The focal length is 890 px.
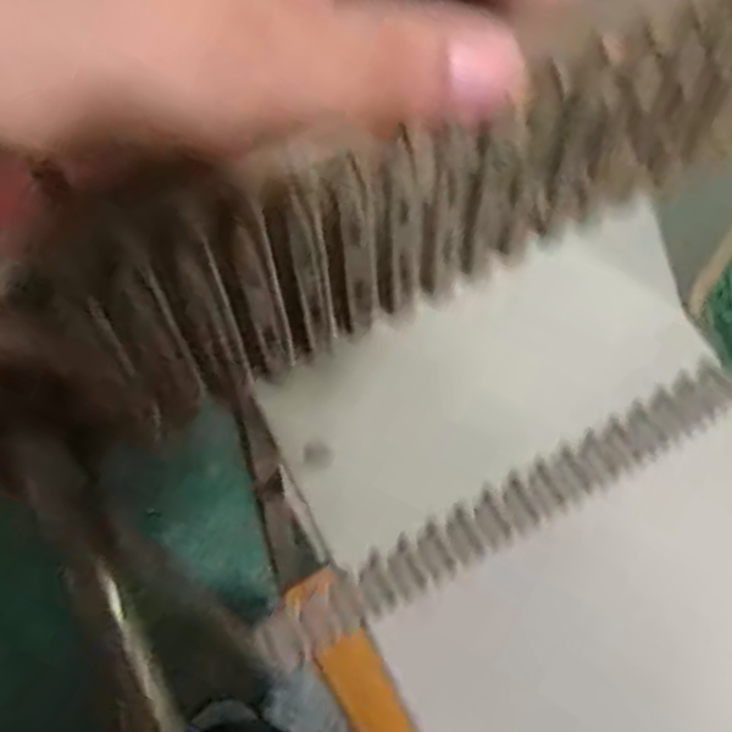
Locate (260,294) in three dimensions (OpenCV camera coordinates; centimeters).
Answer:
(-2.7, -1.8, 22.9)

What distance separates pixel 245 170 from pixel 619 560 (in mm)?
379

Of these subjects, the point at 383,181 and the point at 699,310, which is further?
the point at 699,310

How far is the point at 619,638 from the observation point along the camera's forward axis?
0.489 metres

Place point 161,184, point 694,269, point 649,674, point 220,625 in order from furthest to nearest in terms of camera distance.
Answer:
point 649,674, point 694,269, point 220,625, point 161,184

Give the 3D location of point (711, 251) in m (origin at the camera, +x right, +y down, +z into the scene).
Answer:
(0.153, -0.051, 0.390)

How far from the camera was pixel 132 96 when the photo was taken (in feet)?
0.603

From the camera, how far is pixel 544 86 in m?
0.217

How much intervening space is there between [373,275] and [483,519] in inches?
6.76

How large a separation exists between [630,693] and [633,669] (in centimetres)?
1.3

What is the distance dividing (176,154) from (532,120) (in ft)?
0.299

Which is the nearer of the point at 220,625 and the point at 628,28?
the point at 628,28

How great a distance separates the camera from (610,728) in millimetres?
476

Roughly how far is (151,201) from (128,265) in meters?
0.015

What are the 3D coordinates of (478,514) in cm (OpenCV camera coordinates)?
(4.9, 6.4, 38.6)

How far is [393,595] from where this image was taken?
0.364 meters

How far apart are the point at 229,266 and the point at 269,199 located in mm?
22

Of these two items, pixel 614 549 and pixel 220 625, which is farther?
pixel 614 549

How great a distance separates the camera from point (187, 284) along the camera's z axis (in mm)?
210

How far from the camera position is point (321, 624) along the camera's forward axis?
0.360m

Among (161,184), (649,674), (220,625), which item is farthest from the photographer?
(649,674)

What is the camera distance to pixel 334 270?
23.7 centimetres

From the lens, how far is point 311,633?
35.7 centimetres
